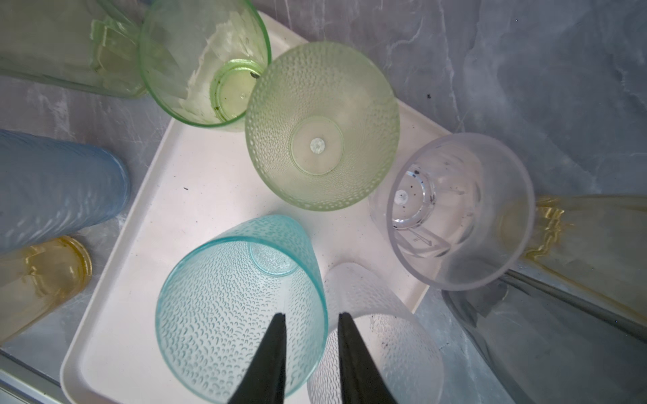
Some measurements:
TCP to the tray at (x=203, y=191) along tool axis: 13.0 cm.
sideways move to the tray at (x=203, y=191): 10.2 cm to the left.
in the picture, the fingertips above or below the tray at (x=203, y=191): Below.
